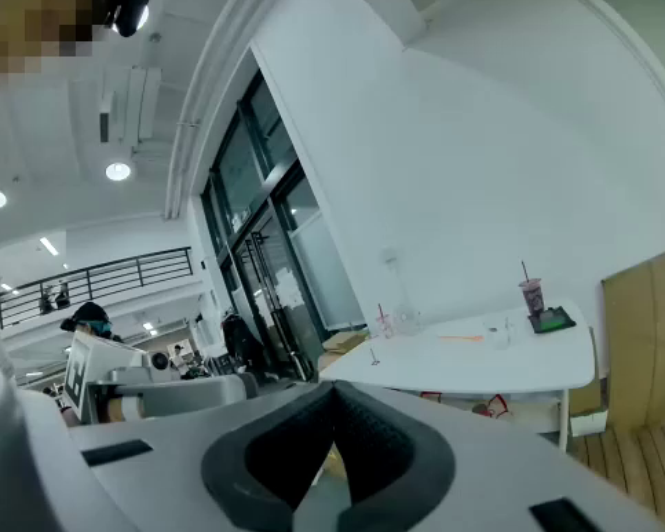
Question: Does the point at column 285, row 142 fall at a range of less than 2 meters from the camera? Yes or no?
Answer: No.

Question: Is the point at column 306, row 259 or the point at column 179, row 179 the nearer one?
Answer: The point at column 306, row 259.

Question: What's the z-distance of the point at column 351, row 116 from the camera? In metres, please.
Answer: 1.32 meters.

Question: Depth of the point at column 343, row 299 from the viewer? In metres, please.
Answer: 2.14 meters.

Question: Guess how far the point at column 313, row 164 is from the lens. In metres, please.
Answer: 1.66 meters.

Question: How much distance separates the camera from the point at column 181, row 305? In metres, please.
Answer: 4.52 meters.

